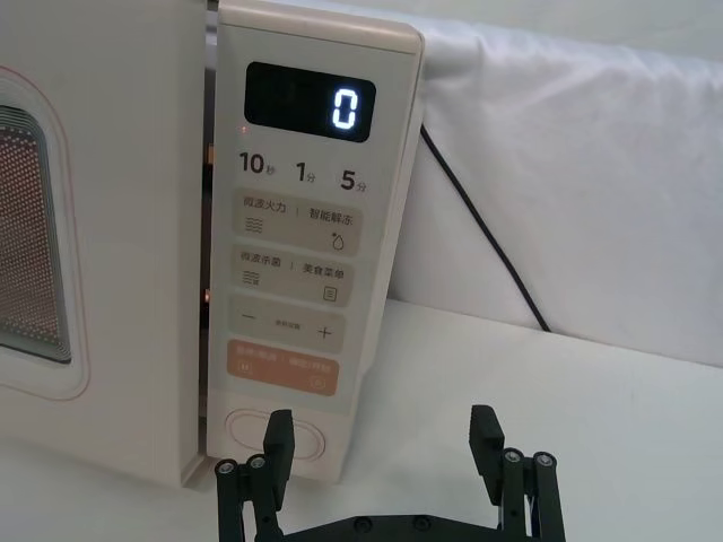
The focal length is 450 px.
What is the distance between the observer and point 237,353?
237 mm

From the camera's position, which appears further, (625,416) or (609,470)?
(625,416)

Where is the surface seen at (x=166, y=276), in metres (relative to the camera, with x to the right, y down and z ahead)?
(-0.084, 0.001, 0.192)

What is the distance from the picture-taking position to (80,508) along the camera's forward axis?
24.2cm

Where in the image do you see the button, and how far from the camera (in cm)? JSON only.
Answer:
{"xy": [305, 442], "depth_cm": 25.6}

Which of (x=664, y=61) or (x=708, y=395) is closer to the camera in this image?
(x=664, y=61)

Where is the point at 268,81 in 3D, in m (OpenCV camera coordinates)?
(-0.038, -0.079, 0.182)

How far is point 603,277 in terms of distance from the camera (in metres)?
0.438

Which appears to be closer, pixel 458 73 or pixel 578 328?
pixel 458 73

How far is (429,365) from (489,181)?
0.598 ft

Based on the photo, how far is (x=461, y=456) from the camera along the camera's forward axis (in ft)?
1.034

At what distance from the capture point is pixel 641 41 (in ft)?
1.391

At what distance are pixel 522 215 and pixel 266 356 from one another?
30.1 cm

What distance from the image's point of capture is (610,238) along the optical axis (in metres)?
0.421

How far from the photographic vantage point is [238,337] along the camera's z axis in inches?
9.16

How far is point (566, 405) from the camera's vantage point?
0.380 m

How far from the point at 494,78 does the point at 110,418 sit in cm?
38.1

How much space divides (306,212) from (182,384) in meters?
0.108
